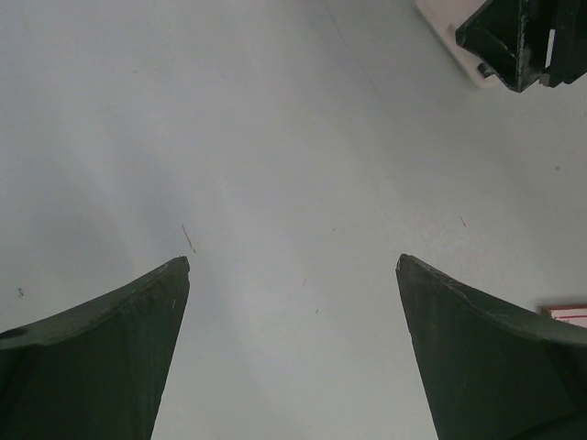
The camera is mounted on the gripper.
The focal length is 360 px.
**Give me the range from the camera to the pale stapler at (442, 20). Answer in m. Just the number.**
0.318

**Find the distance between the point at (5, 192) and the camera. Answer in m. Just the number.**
0.280

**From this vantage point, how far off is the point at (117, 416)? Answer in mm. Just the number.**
89

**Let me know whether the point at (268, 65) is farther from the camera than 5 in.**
Yes

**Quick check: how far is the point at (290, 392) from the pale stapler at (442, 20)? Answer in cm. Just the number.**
35.1

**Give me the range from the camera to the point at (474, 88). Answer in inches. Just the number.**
12.6

